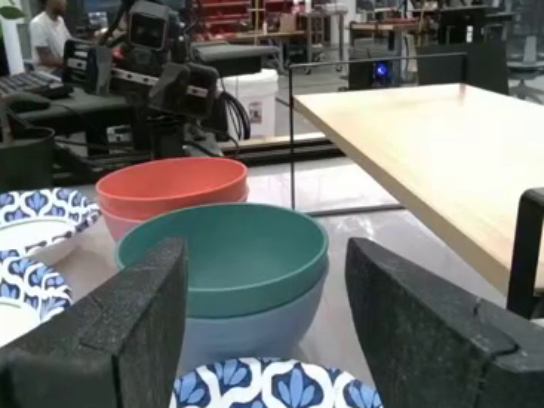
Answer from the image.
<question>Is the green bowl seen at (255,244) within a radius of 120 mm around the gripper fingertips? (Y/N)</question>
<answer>N</answer>
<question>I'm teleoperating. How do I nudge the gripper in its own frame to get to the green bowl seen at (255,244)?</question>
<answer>right 20 mm; down 140 mm; forward 259 mm</answer>
